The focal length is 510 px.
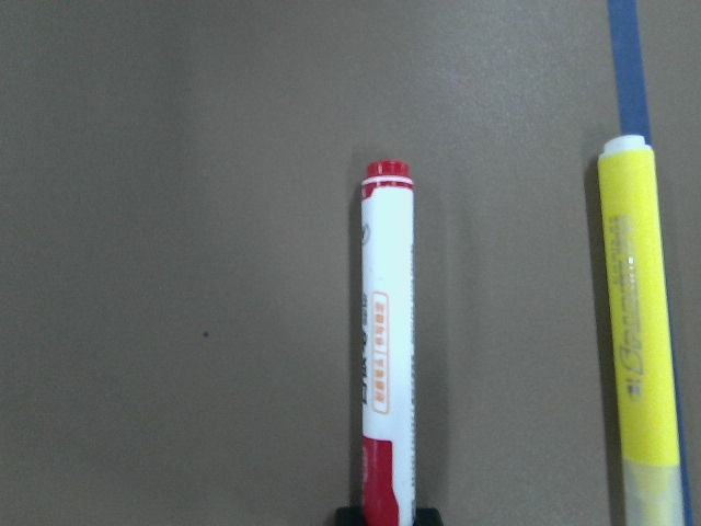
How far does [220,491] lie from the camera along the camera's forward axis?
15.3cm

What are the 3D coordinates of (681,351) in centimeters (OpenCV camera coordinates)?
(10.7, 2.8, 16.3)

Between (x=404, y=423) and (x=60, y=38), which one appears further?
(x=60, y=38)

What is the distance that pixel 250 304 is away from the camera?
6.25 inches

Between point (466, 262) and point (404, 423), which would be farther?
point (466, 262)

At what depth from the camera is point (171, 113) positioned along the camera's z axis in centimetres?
16.3

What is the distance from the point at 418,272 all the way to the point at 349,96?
61 millimetres

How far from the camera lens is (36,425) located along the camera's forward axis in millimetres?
153

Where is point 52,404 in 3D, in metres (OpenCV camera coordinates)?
(-0.091, 0.042, 0.154)

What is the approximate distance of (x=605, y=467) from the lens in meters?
0.159

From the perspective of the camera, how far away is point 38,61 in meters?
0.163

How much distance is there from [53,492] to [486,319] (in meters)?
0.142

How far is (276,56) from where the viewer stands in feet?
0.546

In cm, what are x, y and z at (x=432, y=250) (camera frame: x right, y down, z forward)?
(2.6, -0.5, 16.3)

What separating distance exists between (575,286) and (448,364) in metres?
0.048

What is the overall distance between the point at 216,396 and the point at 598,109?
155mm

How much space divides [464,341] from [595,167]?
0.237 ft

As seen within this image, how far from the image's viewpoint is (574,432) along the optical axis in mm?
159

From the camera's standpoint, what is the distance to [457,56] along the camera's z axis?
0.554 feet

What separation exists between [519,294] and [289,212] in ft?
0.256
